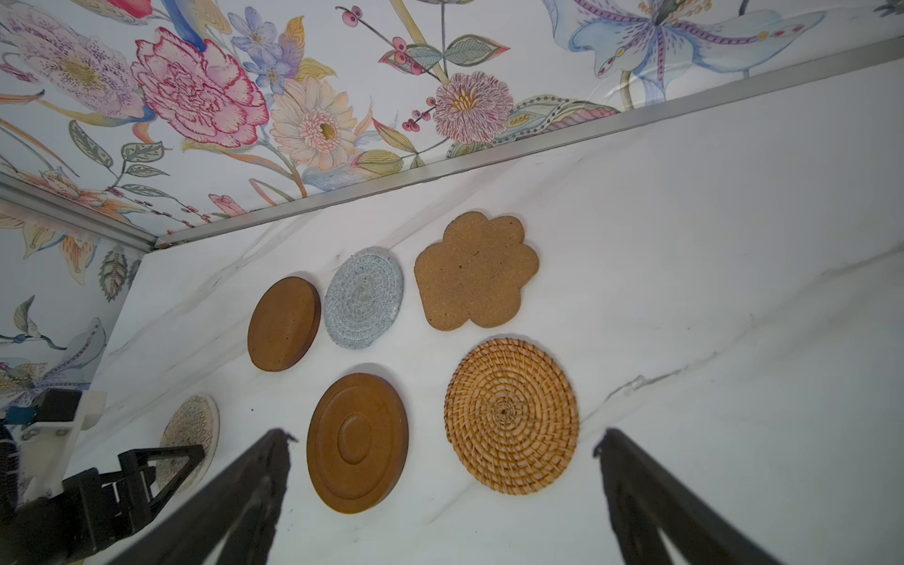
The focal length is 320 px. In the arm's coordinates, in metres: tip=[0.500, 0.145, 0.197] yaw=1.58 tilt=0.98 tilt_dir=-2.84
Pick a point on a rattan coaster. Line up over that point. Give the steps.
Rattan coaster: pixel (510, 397)
Spot straight below the gripper: (535, 443)
Error right in the image ≈ -0.016 m
Error up in the image ≈ 0.030 m
Image right, in the arm's axes = (cos(yaw), sin(yaw)) = (cos(1.58), sin(1.58)) = (-0.009, 1.000)
Image up, in the arm's axes = (-sin(yaw), cos(yaw)) = (-1.000, -0.009)
Move = error right × image right + error up × image up = -0.016 × (-0.009, 1.000) + 0.030 × (-1.000, -0.009) = (-0.030, -0.016) m
Target = tip + move = (0.500, 0.145) + (-0.030, -0.016) = (0.470, 0.129) m
Length of the move = √((-0.030)² + (-0.016)²) = 0.034 m
Lined up before moving (within 0.02 m)? 0.034 ≥ 0.02, so no
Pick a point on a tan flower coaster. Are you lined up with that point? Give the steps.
Tan flower coaster: pixel (472, 271)
Spot straight below the gripper: (535, 443)
Error right in the image ≈ -0.042 m
Error up in the image ≈ 0.138 m
Image right, in the arm's axes = (cos(yaw), sin(yaw)) = (cos(1.58), sin(1.58)) = (-0.009, 1.000)
Image up, in the arm's axes = (-sin(yaw), cos(yaw)) = (-1.000, -0.009)
Move = error right × image right + error up × image up = -0.042 × (-0.009, 1.000) + 0.138 × (-1.000, -0.009) = (-0.138, -0.043) m
Target = tip + move = (0.500, 0.145) + (-0.138, -0.043) = (0.362, 0.102) m
Length of the move = √((-0.138)² + (-0.043)²) = 0.145 m
Lined up (within 0.02 m)? 0.145 ≥ 0.02, so no
